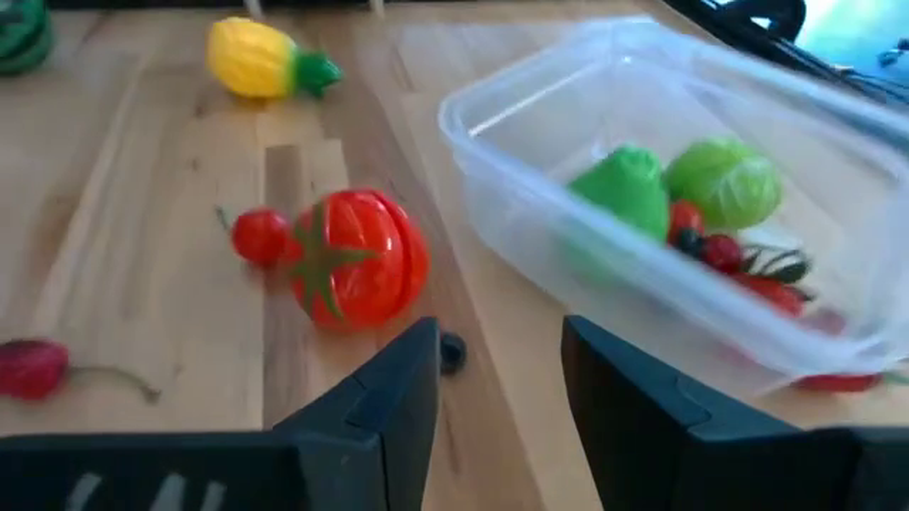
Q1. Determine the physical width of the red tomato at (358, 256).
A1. 5.0 centimeters

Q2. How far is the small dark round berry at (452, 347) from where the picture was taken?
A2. 17.7 centimeters

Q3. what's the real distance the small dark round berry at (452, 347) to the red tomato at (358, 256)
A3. 5.1 centimeters

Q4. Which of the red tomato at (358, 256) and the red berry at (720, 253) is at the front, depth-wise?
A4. the red tomato

